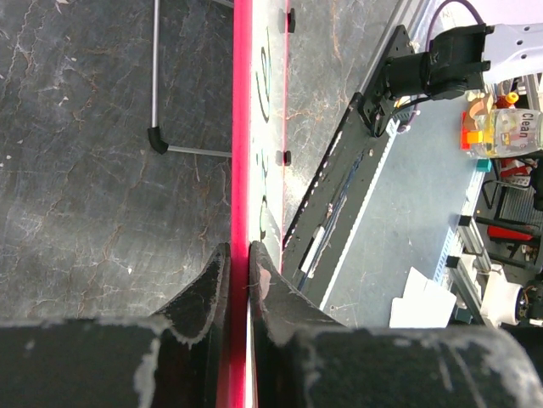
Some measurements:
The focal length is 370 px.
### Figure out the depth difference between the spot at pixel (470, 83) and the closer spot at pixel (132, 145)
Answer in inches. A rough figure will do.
I'd say 8 inches.

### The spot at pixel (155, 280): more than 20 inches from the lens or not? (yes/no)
no

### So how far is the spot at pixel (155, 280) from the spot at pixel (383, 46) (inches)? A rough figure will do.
Best guess: 20 inches.

